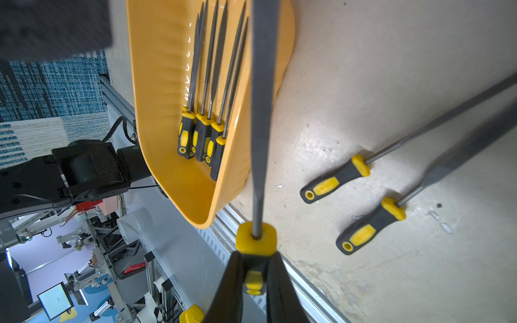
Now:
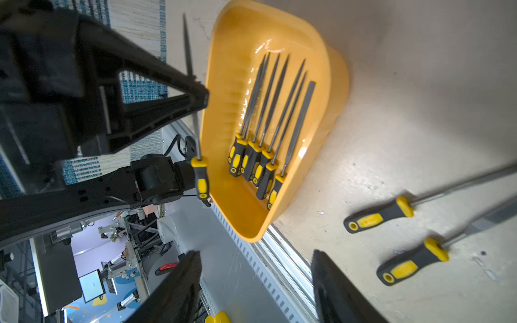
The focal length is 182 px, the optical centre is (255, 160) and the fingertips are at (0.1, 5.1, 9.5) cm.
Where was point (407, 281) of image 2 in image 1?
[366, 247]
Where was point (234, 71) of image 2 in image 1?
[167, 24]
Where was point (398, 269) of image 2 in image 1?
[356, 235]
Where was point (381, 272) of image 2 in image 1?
[340, 242]
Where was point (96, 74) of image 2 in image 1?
out of view
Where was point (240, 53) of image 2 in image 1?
[173, 2]
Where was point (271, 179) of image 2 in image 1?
[222, 154]
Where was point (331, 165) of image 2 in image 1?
[284, 131]
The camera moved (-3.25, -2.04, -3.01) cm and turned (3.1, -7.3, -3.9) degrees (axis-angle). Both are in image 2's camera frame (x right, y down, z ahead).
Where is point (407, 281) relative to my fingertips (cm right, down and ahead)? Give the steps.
Match in image 1: (366, 247)
Lens distortion: small
Without the rotation = (366, 247) rotated by (-3.1, 7.3, 3.9) degrees = (397, 278)
Disparity in x = 397 - 407 = -10 px
Pixels from centre = 397 - 255 = 142 px
Depth = (focal length * move right - pixels from centre * move ahead) / disparity = (182 * (-3.25) - 142 * (-3.01)) / (-10) = (-591.5 - (-427.42)) / (-10) = -164.08 / (-10) = 16.4 cm
Right of the camera: about 13.7 cm
Down from the camera: about 10.2 cm
From the fingertips = (right, down, depth) - fingertips = (13.7, 10.2, 16.4) - (0.1, 5.1, 9.5) = (13.6, 5.1, 6.9) cm
Between the fingers? no
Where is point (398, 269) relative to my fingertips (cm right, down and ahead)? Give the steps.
Match in image 1: (356, 235)
Lens distortion: small
Without the rotation = (356, 235) rotated by (-3.1, 7.3, 3.9) degrees = (386, 262)
Disparity in x = 386 - 398 = -12 px
Pixels from centre = 386 - 255 = 131 px
Depth = (focal length * move right - pixels from centre * move ahead) / disparity = (182 * (-3.25) - 131 * (-3.01)) / (-12) = (-591.5 - (-394.31)) / (-12) = -197.19 / (-12) = 16.4 cm
Right of the camera: about 12.9 cm
Down from the camera: about 9.1 cm
From the fingertips = (right, down, depth) - fingertips = (12.9, 9.1, 16.4) - (0.1, 5.1, 9.5) = (12.8, 4.0, 6.9) cm
Between the fingers? no
